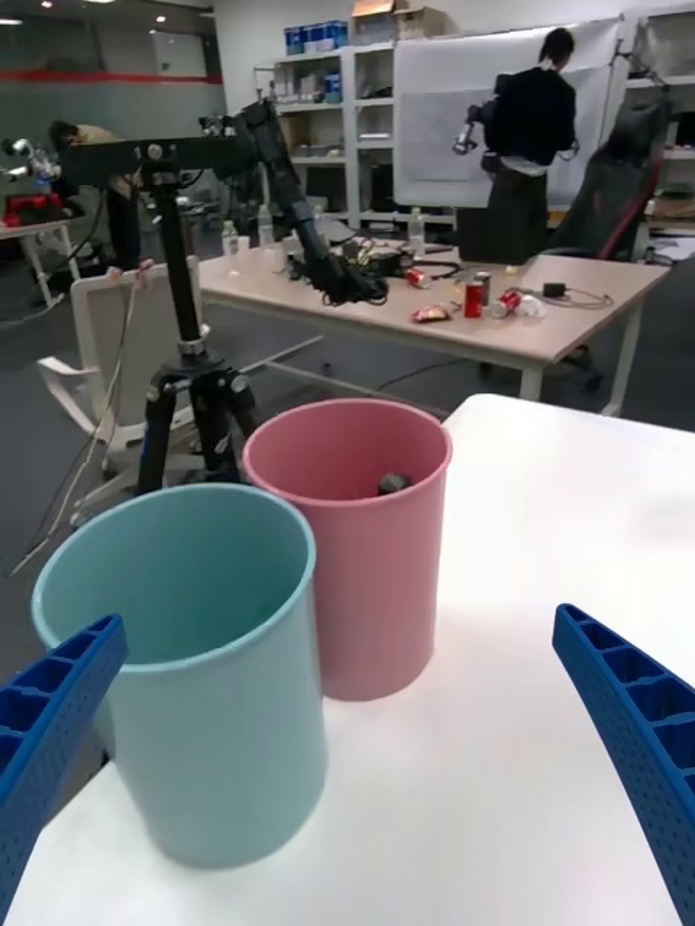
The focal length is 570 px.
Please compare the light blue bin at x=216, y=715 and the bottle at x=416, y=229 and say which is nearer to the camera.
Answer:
The light blue bin
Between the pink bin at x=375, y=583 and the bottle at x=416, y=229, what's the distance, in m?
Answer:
2.235 metres
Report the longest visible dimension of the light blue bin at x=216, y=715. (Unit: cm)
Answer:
26.1 centimetres
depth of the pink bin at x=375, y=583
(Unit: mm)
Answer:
425 millimetres
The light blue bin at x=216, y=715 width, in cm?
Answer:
13.7 centimetres
